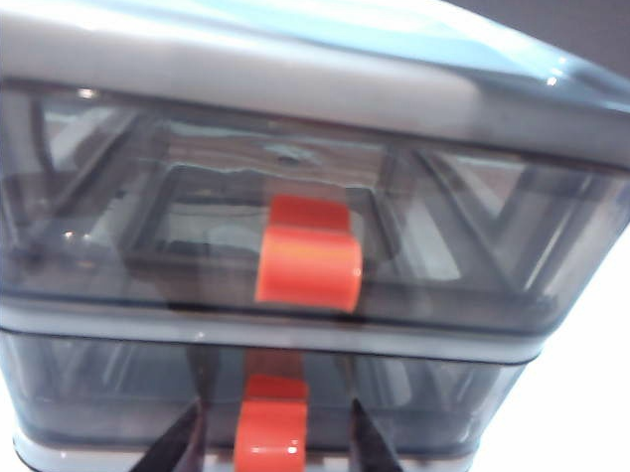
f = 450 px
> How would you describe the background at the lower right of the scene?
Plain, bright white
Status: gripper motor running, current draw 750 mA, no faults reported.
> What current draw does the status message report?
750 mA
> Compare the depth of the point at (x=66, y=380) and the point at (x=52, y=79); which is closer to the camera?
Should be the point at (x=52, y=79).
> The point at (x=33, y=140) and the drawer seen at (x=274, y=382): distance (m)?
Somewhere around 0.067 m.
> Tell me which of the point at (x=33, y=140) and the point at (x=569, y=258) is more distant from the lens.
The point at (x=569, y=258) is farther.
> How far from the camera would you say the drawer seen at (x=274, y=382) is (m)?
It's roughly 0.102 m from the lens.
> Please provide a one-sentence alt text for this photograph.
A close-up view of a translucent stacked unit with bright red-orange tabs on its front.
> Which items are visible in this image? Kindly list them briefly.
Translucent stacked drawers, red-orange tabs, dark gripper fingers
